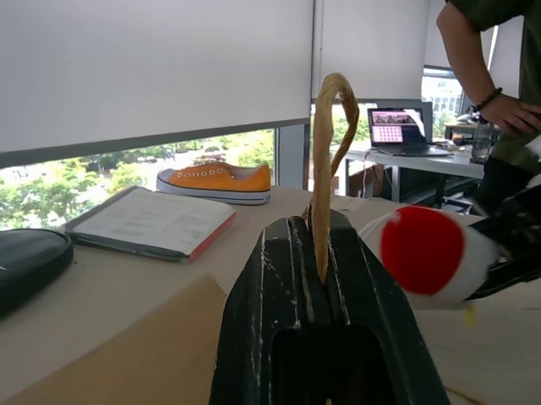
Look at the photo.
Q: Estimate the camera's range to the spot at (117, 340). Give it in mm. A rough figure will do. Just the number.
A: 306
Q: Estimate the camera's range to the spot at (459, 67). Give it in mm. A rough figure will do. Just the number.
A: 875
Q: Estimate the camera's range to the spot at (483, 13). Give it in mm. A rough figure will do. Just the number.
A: 818
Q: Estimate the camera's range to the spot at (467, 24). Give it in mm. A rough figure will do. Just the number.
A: 838
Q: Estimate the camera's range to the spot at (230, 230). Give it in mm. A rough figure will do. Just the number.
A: 571
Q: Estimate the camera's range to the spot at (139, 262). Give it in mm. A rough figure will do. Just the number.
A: 463
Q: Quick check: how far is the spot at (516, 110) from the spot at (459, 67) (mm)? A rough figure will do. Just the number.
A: 177
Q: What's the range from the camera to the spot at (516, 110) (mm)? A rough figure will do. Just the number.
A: 841
